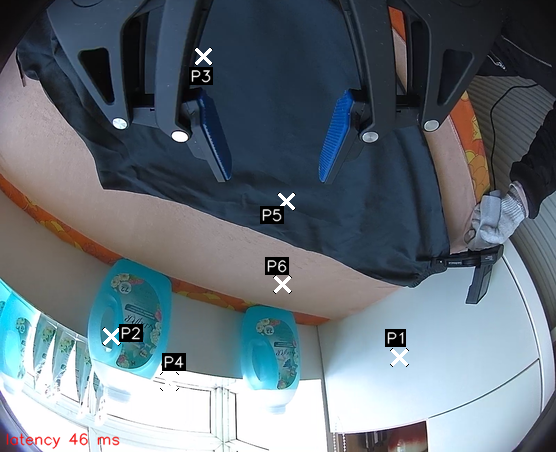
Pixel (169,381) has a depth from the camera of 84.1 cm.
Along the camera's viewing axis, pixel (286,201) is 26.3 cm out.
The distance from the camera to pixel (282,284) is 43.4 cm.
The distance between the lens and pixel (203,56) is 13.6 cm.
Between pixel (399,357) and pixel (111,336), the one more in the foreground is pixel (111,336).
